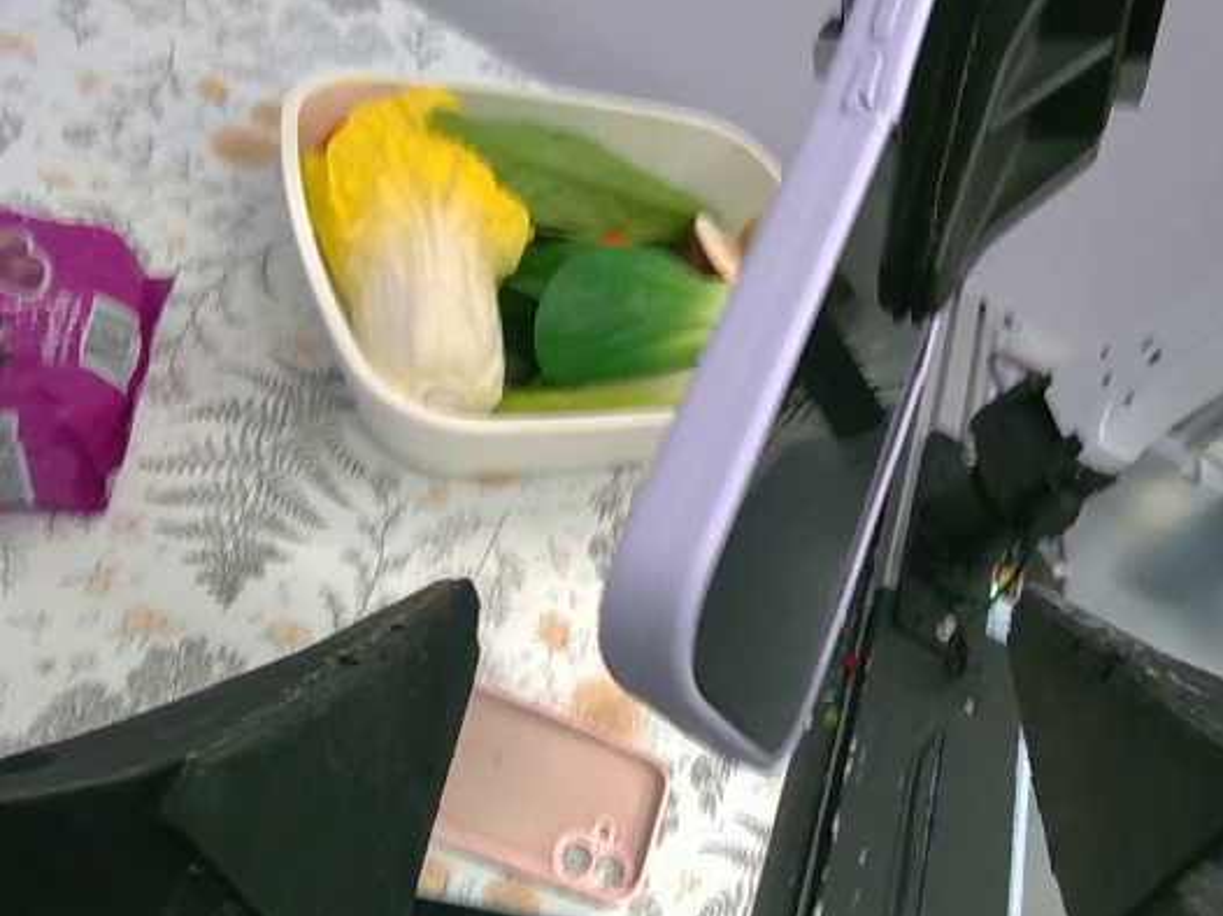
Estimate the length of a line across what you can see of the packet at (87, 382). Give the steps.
Physical size: about 13.8 cm
Endpoints: (87, 224), (87, 512)
Size in the image = 512 - 224 = 288 px
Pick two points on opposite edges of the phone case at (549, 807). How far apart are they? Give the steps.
Physical size: about 7.3 cm
Endpoints: (526, 872), (579, 727)
Size in the image = sqrt((579 - 526)^2 + (872 - 727)^2) = 154 px
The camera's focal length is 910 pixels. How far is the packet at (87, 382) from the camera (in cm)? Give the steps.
Depth = focal length * physical size / size in the image = 910 * 13.8 / 288 = 43.6 cm
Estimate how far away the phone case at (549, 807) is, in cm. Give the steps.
Depth = focal length * physical size / size in the image = 910 * 7.3 / 154 = 43.1 cm
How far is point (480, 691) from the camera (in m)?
0.454
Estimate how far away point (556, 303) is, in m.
0.504
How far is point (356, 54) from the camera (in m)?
0.681
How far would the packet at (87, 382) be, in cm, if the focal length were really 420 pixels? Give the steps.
Depth = focal length * physical size / size in the image = 420 * 13.8 / 288 = 20.1 cm
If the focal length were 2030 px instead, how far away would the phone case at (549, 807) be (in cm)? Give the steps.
Depth = focal length * physical size / size in the image = 2030 * 7.3 / 154 = 96.2 cm
